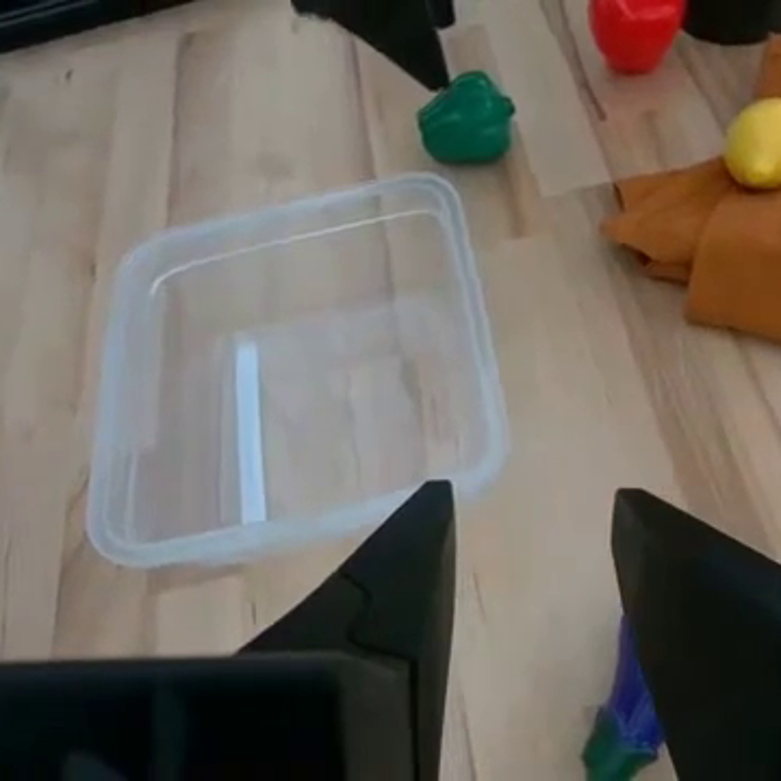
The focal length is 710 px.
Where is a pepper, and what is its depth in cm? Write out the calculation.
Location: (465, 118)
Opposite edges: (432, 157), (503, 94)
Size in pixels = sqrt((503 - 432)**2 + (157 - 94)**2) = 95 px
True size ~ 5.5 cm
Distance = focal length * true size / size in pixels = 710 * 5.5 / 95 = 41.1 cm
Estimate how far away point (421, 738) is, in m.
0.073
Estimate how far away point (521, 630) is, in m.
0.295
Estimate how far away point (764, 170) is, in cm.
35.7
